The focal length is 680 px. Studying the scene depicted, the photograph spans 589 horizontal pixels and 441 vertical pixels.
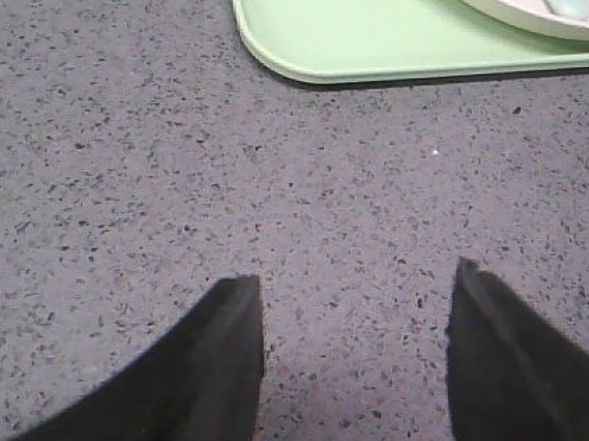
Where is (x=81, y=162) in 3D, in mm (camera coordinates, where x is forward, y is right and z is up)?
(265, -79, 22)

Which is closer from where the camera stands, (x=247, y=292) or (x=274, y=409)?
(x=247, y=292)

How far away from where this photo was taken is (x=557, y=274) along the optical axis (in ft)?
0.889

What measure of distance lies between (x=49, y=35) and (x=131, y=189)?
0.277 feet

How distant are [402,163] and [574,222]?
78mm

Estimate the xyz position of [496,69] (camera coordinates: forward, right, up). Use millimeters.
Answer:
(311, 95, 71)

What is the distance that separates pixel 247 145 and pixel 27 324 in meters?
0.103

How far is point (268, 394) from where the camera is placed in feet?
0.760

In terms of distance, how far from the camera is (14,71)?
0.281 metres

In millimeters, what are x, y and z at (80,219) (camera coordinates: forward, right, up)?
(253, -76, 1)

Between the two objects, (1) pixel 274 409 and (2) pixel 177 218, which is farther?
(2) pixel 177 218

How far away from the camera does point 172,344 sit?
0.096 m

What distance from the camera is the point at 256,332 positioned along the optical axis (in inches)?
4.62

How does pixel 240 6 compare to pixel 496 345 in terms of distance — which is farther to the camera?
pixel 240 6

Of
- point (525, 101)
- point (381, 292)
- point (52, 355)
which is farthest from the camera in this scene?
point (525, 101)

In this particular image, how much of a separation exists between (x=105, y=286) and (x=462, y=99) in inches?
6.96

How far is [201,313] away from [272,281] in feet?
0.482

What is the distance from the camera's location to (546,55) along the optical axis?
0.332 m

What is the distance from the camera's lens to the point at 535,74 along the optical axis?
0.329 metres

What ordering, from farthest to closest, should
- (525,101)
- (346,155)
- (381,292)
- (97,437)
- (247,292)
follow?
(525,101) → (346,155) → (381,292) → (247,292) → (97,437)

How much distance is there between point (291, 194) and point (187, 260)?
48 millimetres

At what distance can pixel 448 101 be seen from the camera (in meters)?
0.310

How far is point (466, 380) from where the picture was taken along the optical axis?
10.5 cm
